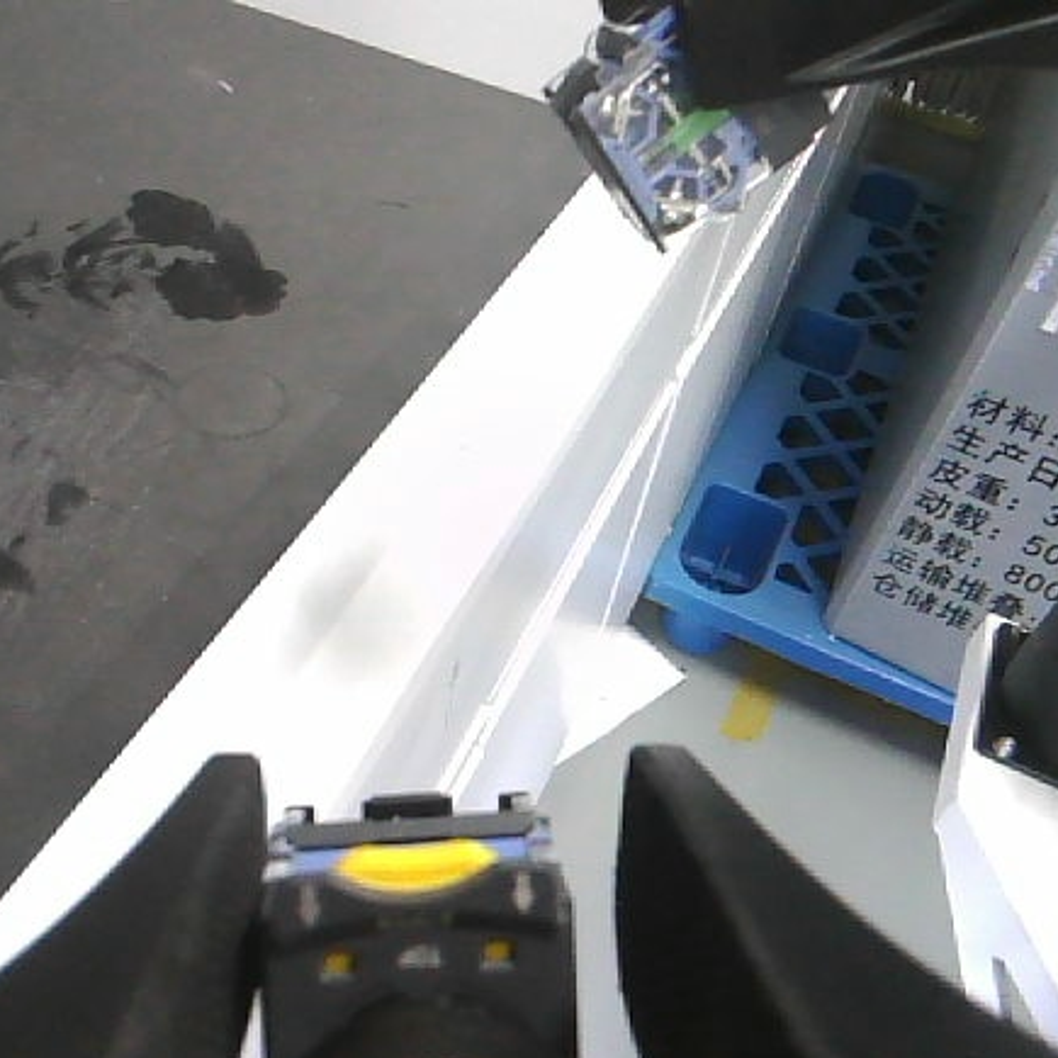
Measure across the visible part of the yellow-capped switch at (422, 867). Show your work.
Actual span ≈ 1.4 cm
Edges: (336, 872), (494, 863)
Apparent span = √((494 - 336)² + (872 - 863)²) = 158 px
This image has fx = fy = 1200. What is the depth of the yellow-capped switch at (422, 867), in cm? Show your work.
Distance from the camera = focal length × actual span / apparent span = 1200 × 1.4 / 158 = 10.6 cm
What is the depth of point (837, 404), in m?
1.465
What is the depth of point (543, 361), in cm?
47.5
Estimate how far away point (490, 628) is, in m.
0.503
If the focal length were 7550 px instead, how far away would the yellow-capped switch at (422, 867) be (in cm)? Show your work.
Distance from the camera = focal length × actual span / apparent span = 7550 × 1.4 / 158 = 66.9 cm
